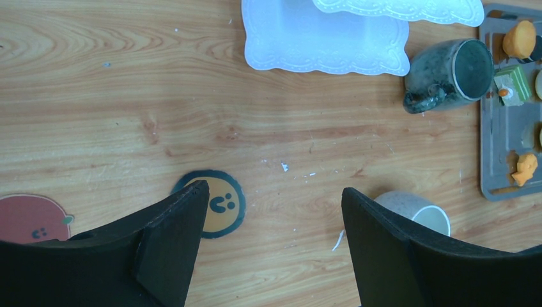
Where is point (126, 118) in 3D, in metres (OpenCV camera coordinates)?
(-0.162, -0.042, 0.298)

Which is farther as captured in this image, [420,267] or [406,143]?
[406,143]

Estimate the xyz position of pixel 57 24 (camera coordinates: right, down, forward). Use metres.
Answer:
(-0.219, -0.132, 0.273)

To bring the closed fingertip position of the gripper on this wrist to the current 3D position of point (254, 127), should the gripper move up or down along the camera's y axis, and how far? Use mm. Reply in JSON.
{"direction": "up", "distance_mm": 55}

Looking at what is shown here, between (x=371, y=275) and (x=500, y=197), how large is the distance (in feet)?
1.86

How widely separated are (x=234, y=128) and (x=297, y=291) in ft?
0.78

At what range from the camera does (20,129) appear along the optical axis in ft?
0.87

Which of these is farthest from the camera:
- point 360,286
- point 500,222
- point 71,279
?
point 500,222

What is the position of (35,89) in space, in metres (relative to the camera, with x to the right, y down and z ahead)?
(-0.238, -0.066, 0.269)

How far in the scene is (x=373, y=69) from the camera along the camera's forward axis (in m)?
0.38

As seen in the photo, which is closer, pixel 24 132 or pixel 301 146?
pixel 24 132

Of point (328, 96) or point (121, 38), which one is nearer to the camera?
point (121, 38)

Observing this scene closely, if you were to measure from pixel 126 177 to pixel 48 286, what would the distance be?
0.28m

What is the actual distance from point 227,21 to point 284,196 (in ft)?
0.75

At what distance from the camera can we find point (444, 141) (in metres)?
0.46

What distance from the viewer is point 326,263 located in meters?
0.39

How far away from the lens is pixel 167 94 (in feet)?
1.02

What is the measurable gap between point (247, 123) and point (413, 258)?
29.0cm

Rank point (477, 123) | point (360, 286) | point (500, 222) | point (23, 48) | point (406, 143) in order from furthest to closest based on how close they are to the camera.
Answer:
1. point (500, 222)
2. point (477, 123)
3. point (406, 143)
4. point (23, 48)
5. point (360, 286)

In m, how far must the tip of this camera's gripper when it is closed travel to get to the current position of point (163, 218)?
0.07

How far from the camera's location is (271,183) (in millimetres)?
359

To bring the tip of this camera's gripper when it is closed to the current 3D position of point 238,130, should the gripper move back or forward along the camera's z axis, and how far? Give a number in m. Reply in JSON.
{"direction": "forward", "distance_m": 0.192}

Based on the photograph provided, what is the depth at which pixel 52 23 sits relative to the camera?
27.1 centimetres

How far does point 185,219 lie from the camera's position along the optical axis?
0.11 m

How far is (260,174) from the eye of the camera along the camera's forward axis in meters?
0.35

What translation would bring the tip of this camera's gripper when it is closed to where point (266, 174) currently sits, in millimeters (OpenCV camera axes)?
(-11, 5, 207)

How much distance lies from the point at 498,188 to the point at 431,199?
0.555 feet
